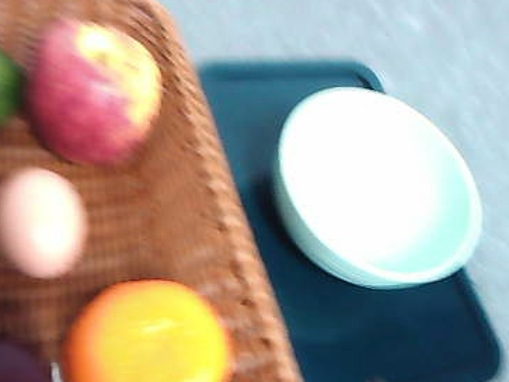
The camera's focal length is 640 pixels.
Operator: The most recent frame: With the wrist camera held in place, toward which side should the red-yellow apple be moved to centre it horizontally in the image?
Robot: Right
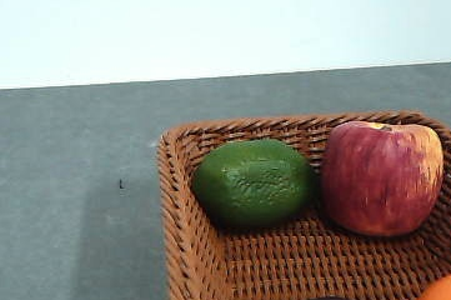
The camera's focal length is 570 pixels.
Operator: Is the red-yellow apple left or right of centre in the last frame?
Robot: Right
